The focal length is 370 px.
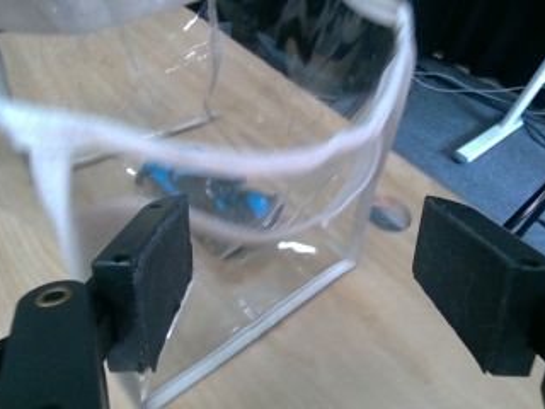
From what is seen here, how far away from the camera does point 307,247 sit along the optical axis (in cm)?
33.5

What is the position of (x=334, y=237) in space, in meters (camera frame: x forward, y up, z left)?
(0.347, -0.031, -0.058)

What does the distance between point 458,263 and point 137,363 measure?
7.2 cm

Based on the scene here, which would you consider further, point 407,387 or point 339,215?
point 339,215

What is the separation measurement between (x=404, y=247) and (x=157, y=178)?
0.817ft

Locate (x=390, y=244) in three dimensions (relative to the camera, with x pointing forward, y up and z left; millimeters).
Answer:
(349, -38, -111)

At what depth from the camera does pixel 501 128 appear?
1599 mm

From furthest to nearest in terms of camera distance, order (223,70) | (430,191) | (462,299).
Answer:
(223,70) > (430,191) > (462,299)

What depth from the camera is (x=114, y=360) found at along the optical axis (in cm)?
7.1

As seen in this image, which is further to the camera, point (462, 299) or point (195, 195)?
point (195, 195)

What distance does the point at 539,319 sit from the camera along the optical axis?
0.069m

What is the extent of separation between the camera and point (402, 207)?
38.6 centimetres

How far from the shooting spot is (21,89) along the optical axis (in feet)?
1.445

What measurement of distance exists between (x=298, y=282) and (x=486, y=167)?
1.460 metres

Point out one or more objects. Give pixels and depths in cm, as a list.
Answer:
- car (205, 191): 36.4 cm

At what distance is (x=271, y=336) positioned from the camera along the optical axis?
0.276 m

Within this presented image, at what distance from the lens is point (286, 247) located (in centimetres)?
33.2

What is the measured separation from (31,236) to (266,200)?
0.684 feet
